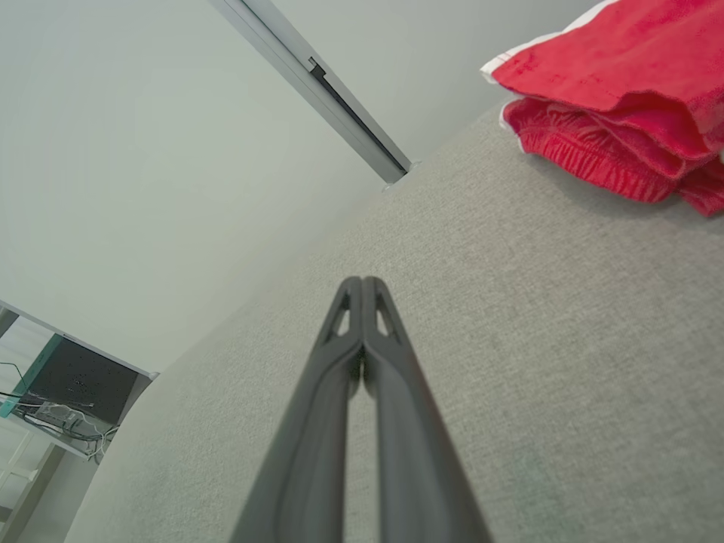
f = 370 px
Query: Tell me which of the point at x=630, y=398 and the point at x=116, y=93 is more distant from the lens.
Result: The point at x=116, y=93
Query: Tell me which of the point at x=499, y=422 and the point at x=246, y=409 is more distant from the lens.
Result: The point at x=246, y=409
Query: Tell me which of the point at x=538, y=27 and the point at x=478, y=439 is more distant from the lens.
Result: The point at x=538, y=27
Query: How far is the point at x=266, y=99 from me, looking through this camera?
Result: 0.633 meters
